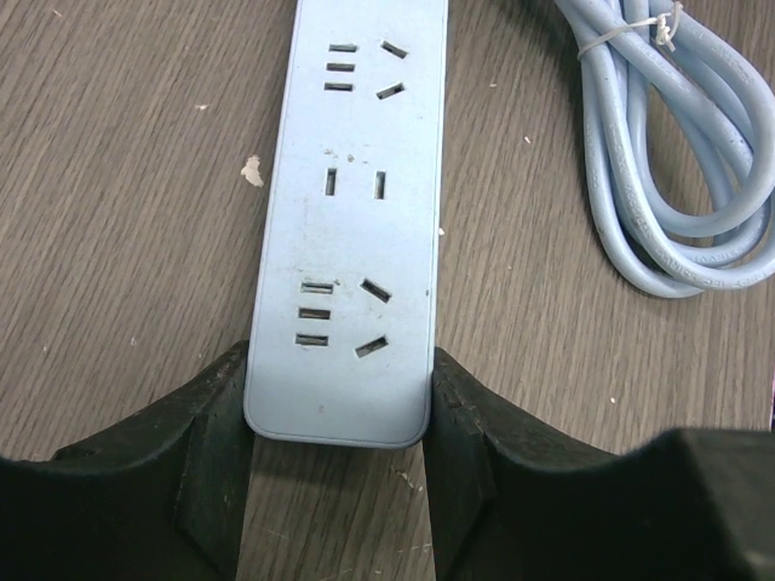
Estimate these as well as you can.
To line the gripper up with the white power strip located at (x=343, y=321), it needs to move 0.2 cm right.
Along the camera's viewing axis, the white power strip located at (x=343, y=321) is 12.5 cm out.
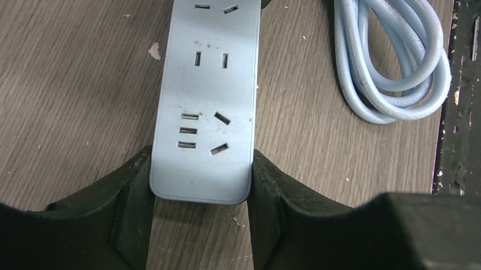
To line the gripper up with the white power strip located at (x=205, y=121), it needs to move 0.3 cm right.
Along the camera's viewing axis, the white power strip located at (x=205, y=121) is 12.6 cm out.
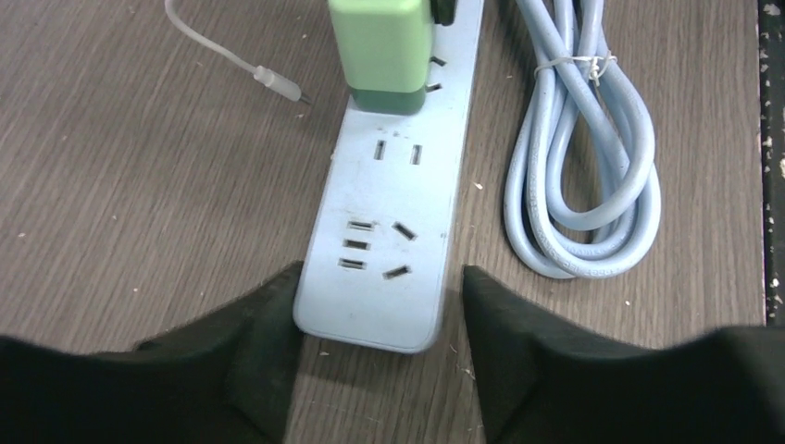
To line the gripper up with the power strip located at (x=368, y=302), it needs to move 0.5 cm left.
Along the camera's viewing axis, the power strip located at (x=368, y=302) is 12.0 cm out.
